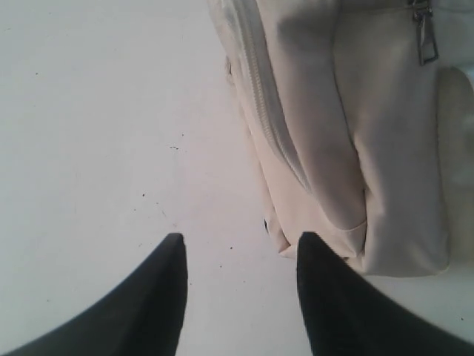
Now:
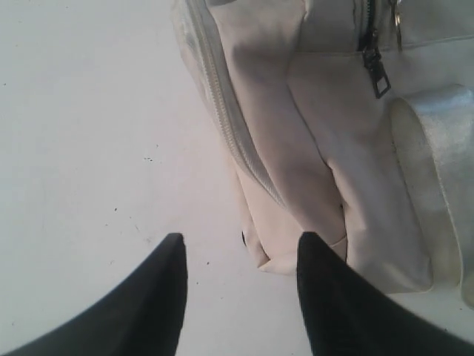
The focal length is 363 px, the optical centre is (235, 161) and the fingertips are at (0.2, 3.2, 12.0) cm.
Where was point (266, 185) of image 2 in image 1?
[294, 167]
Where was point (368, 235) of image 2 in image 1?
[387, 219]
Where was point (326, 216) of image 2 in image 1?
[348, 200]
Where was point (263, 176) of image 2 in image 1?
[292, 158]
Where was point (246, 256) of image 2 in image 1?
[269, 241]
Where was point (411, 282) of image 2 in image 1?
[429, 262]
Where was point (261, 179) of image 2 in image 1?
[290, 161]
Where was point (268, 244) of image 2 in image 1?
[288, 230]
